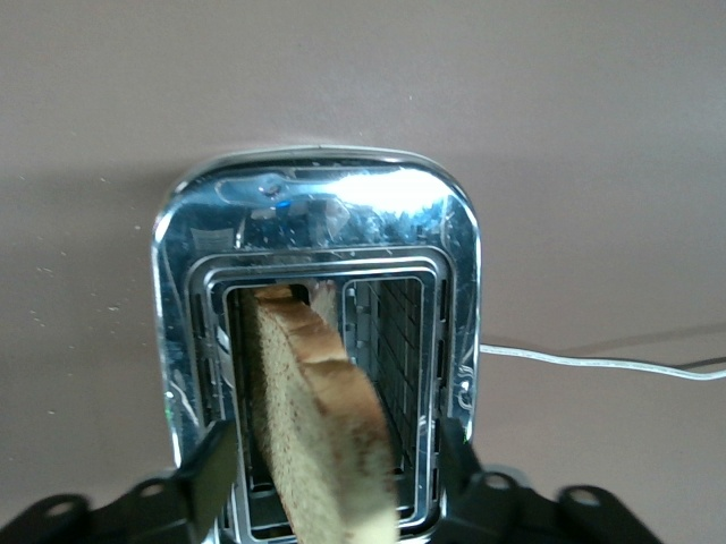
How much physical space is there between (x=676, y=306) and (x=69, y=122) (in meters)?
0.57

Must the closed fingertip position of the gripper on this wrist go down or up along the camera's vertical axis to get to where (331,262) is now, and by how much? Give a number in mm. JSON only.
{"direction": "up", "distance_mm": 65}

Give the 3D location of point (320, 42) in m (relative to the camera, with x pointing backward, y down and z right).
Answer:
(-0.332, -0.176, -0.034)

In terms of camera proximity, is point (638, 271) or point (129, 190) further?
point (638, 271)

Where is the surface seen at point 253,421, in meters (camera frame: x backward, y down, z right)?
(-0.219, 0.074, -0.056)

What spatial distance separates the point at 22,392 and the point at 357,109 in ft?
1.20

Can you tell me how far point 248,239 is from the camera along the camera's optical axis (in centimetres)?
18.4

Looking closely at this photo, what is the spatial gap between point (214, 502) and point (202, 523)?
10 mm

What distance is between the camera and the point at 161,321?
191 millimetres

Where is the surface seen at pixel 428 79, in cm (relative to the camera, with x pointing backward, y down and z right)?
(-35.1, -15.6, 5.0)

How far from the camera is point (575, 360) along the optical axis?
445 mm

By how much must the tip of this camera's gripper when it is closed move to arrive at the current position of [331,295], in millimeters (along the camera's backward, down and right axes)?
(-41, -50, -5)

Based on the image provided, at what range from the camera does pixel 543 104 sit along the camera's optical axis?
1.218ft

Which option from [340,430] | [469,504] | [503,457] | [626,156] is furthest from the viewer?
[503,457]

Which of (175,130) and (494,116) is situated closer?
(175,130)

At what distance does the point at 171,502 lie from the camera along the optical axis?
104mm

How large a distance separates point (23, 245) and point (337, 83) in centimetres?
27.4

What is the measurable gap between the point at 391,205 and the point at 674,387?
0.46 meters

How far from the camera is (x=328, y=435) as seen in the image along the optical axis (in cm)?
13.3

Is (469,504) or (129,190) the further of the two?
(129,190)

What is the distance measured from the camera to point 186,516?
99 millimetres

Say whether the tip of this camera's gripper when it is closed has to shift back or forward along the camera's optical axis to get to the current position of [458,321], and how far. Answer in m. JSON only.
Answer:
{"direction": "forward", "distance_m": 0.048}

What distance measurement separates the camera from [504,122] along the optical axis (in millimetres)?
370

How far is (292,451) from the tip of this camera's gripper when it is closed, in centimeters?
2.4

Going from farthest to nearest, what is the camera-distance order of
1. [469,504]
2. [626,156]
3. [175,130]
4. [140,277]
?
[626,156] > [140,277] > [175,130] > [469,504]

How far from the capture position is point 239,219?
0.597 feet

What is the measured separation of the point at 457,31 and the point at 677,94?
212 mm
